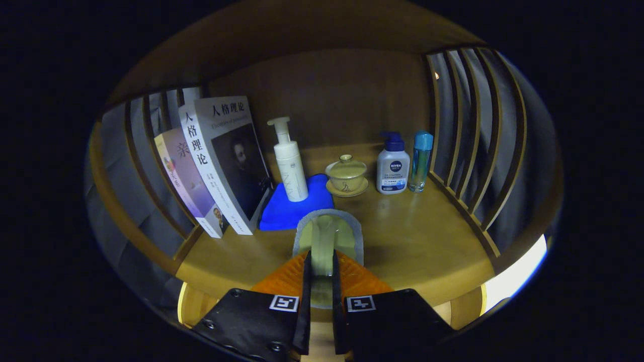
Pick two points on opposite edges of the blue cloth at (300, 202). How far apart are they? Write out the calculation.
Physical span ~ 13.3 cm
Opposite edges: (263, 212), (331, 195)
Span in the image = sqrt((331 - 263)**2 + (212 - 195)**2) = 70 px
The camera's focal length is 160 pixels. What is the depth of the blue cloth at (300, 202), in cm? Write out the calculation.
Depth = focal length * physical span / span in the image = 160 * 13.3 / 70 = 30.4 cm
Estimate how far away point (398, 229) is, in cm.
23.7
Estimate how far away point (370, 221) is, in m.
0.262
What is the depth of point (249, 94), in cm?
29.1
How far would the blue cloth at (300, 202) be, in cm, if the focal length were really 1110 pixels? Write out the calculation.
Depth = focal length * physical span / span in the image = 1110 * 13.3 / 70 = 210.9 cm
